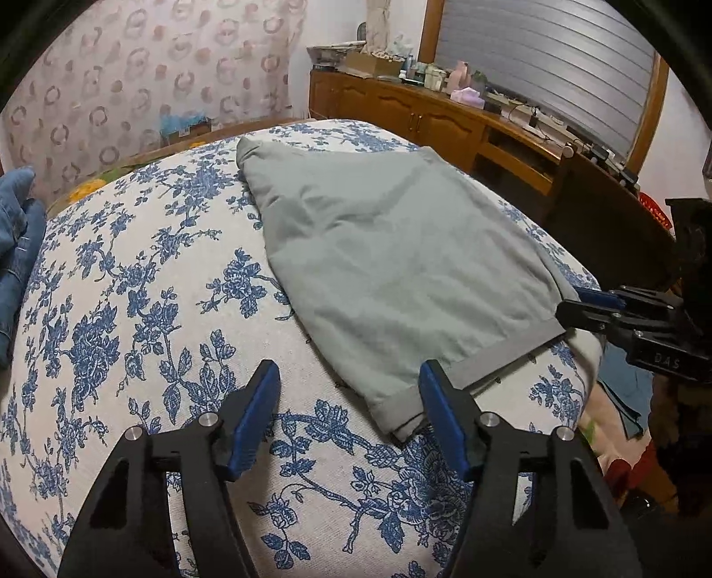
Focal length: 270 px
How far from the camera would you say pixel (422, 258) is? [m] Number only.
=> 0.168
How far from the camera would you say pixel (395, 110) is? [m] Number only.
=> 1.215
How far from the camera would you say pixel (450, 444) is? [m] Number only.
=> 0.072
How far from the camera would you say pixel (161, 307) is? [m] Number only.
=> 0.133
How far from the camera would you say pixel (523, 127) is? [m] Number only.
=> 0.954
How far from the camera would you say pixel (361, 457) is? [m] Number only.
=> 0.101
